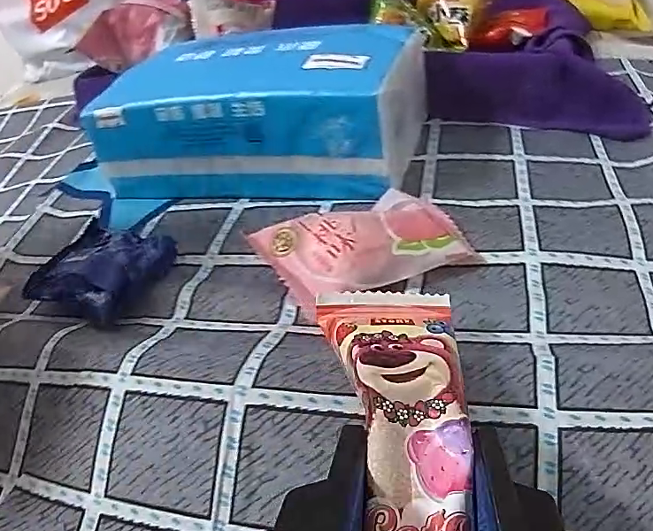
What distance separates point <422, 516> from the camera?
9.2 cm.

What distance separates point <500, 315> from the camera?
17.3 cm.

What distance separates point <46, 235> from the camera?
26.7 cm.

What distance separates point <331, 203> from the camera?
23.9 cm.

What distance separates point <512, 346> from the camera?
16.0 cm.

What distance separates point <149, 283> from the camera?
21.6 cm.

